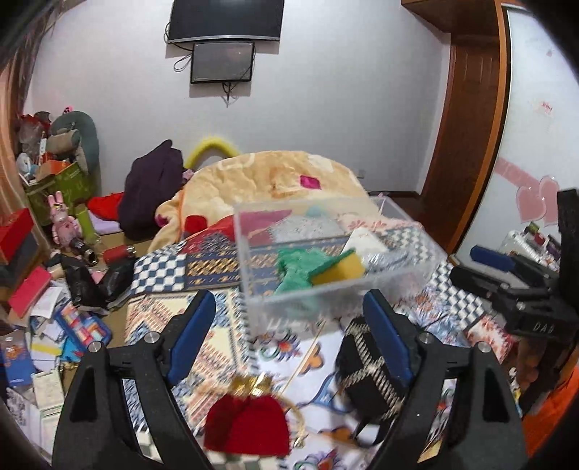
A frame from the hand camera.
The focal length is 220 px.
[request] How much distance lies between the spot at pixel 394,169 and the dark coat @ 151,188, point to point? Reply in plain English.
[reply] My estimate is 212.7 centimeters.
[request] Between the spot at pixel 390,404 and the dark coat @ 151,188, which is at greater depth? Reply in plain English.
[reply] The dark coat @ 151,188 is farther.
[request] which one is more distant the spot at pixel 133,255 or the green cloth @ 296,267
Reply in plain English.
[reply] It would be the spot at pixel 133,255.
